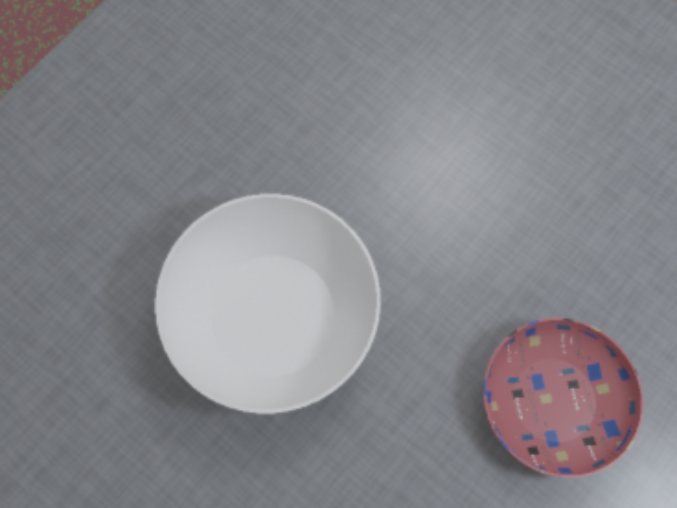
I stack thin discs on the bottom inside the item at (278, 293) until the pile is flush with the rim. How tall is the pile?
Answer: Approx. 6.7 cm
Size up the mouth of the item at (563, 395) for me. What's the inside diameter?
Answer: Approx. 14.7 cm
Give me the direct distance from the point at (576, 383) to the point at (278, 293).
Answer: Approx. 31.3 cm
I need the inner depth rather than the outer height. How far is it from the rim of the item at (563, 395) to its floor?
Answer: Approx. 3.4 cm
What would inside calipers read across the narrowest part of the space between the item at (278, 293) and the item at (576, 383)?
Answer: Approx. 11.5 cm
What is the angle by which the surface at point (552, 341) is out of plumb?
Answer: Approx. 56 degrees
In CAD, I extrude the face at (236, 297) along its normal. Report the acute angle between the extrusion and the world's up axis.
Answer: Approx. 0 degrees
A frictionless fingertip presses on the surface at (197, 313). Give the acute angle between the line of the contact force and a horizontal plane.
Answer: Approx. 45 degrees
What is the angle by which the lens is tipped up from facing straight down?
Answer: Approx. 17 degrees
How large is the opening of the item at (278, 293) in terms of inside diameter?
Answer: Approx. 20.8 cm
